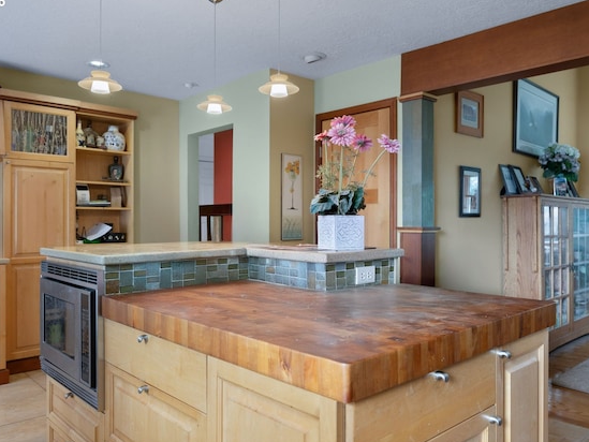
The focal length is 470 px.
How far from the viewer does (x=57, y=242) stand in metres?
3.99

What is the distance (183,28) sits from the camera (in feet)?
10.3

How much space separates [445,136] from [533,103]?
1.71m

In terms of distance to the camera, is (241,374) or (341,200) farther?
(341,200)

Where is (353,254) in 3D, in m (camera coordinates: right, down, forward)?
(0.25, 0.14, 2.01)

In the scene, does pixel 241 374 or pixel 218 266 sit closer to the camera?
pixel 241 374

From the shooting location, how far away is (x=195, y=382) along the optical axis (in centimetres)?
136

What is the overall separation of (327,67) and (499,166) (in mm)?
1857

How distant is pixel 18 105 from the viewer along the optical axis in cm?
377

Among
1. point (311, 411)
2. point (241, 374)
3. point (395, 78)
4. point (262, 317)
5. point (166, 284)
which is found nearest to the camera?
point (311, 411)

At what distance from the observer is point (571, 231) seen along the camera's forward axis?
473 centimetres

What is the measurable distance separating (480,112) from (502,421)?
324 centimetres

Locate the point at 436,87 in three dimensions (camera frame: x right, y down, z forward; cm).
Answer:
(102, -97, 339)

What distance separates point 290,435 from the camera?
3.46 ft

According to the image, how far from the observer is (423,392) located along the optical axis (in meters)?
1.11

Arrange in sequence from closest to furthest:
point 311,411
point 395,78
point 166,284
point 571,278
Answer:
1. point 311,411
2. point 166,284
3. point 395,78
4. point 571,278

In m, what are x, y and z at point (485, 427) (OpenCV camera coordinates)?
(0.54, 0.58, 1.32)

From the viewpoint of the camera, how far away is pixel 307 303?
165 cm

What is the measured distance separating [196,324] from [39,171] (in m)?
3.23

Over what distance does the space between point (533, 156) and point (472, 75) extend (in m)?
2.15

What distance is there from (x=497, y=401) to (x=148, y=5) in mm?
2719

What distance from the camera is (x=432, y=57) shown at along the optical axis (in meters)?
3.42

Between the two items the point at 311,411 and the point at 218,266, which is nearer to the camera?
the point at 311,411
